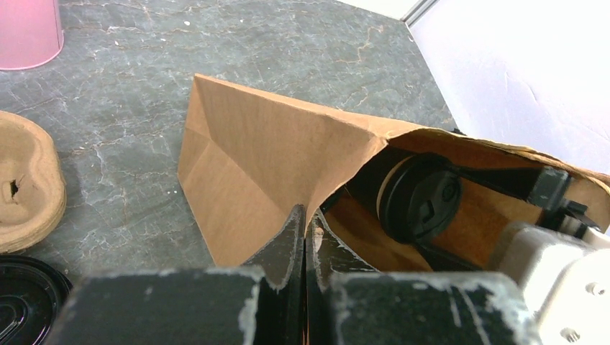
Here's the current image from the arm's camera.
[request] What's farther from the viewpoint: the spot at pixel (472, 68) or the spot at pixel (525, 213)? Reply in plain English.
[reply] The spot at pixel (472, 68) sits farther back.
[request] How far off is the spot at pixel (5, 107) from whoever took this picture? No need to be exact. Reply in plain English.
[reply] It's about 30 cm away.
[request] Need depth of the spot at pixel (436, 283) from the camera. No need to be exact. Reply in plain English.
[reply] The spot at pixel (436, 283) sits about 3 cm away.
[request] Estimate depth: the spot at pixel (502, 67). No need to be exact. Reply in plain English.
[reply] I'd estimate 74 cm.
